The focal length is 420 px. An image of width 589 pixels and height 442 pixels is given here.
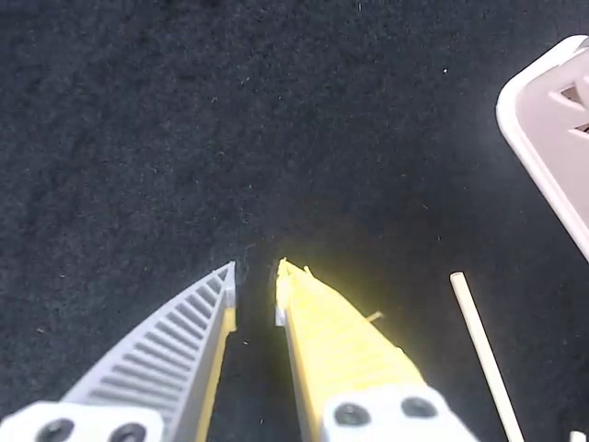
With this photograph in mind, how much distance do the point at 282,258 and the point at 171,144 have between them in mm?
59

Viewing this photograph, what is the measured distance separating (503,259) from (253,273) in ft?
0.355

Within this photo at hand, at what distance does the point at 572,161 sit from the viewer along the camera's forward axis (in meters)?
0.172

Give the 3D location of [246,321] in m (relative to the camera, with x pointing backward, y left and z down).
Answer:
(-0.154, 0.014, 0.039)

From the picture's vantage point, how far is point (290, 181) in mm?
162

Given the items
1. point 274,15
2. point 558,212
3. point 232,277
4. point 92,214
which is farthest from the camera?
point 558,212

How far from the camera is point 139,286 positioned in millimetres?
147

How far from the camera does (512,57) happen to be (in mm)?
189

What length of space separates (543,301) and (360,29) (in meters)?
0.140

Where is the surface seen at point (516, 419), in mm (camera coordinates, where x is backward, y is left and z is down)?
(-176, -98, 86)

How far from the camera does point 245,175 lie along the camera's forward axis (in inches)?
6.24

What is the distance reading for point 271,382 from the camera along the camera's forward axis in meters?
0.155

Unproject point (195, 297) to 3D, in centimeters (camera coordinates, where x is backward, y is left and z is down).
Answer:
(-11.4, 2.4, 2.2)

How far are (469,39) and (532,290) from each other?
0.371 feet

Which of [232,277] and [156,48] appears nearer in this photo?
[232,277]

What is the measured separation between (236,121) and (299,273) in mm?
65

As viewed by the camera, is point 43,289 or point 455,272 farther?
point 455,272

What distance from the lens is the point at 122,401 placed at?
0.078 metres

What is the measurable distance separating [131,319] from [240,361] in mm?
42

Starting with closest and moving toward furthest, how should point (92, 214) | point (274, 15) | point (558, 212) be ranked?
point (92, 214) → point (274, 15) → point (558, 212)

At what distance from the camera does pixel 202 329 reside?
0.334 feet

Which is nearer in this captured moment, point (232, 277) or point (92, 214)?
point (232, 277)

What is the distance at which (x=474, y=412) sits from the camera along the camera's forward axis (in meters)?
0.172
